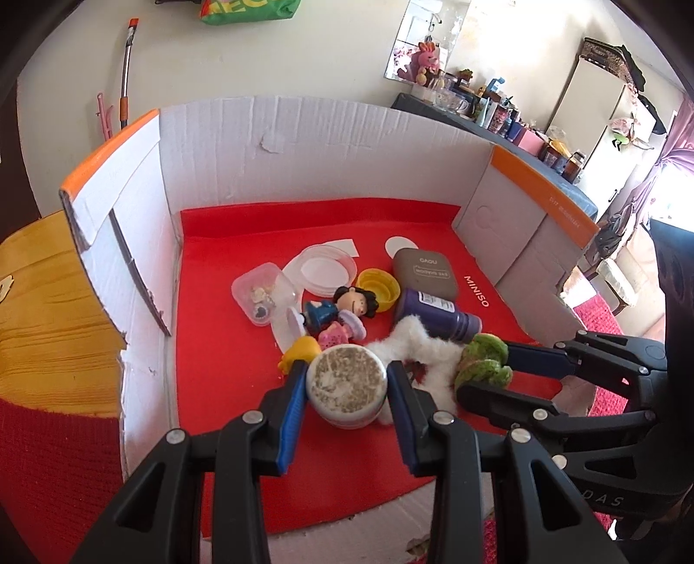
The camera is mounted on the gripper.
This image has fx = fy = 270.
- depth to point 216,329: 14.2cm
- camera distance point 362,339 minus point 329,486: 4.3cm
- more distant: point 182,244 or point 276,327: Point 182,244
